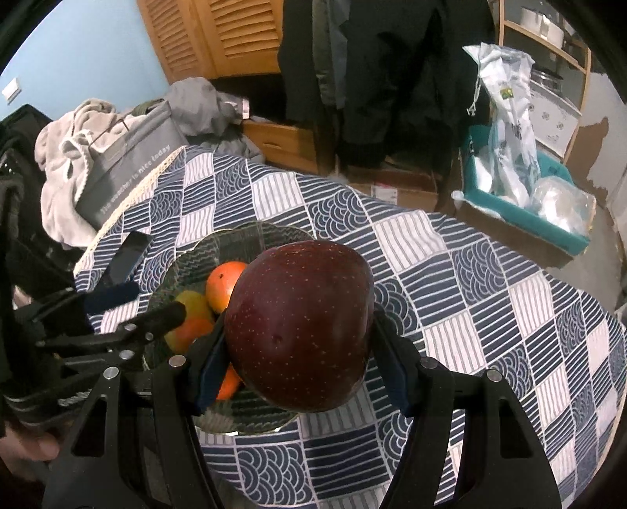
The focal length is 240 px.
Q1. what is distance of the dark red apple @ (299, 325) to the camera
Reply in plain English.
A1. Relative to the camera, the dark red apple @ (299, 325) sits at a depth of 0.078 metres.

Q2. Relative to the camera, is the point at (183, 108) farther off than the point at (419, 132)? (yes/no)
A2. Yes

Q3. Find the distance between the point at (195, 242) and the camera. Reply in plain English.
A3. The z-distance from the camera to the point at (195, 242) is 0.354 metres.

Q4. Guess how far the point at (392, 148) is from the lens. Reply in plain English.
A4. Seen from the camera, the point at (392, 148) lies at a depth of 0.685 metres.

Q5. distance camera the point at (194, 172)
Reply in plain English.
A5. The distance between the lens and the point at (194, 172) is 0.443 metres.

